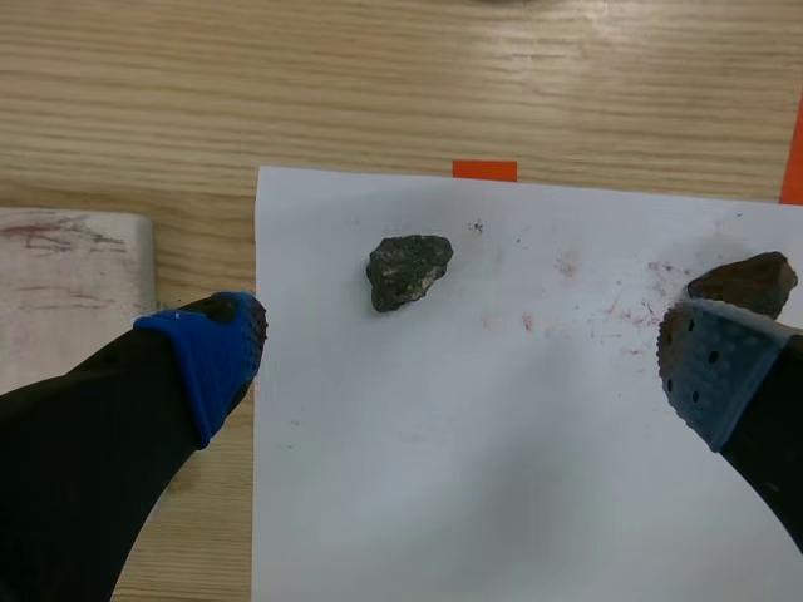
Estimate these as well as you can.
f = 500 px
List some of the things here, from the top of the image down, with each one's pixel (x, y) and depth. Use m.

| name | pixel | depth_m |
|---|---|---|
| orange tape | [506, 171] | 0.158 |
| dark gray rock | [400, 270] | 0.145 |
| dark gray rock | [763, 284] | 0.148 |
| white paper sheet | [511, 433] | 0.174 |

